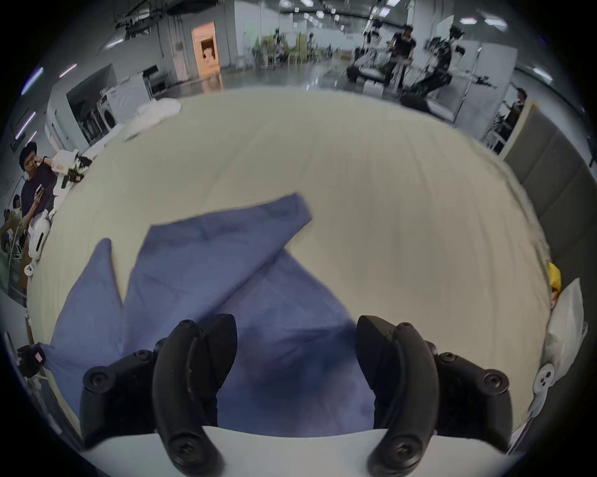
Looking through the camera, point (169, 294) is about 6.4 inches away.
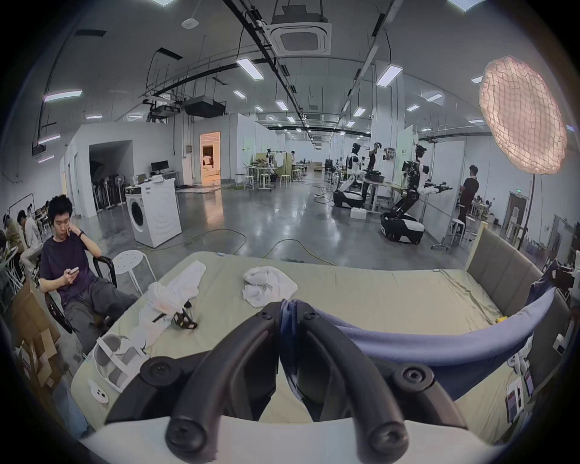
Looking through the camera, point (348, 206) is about 147.8 inches away.
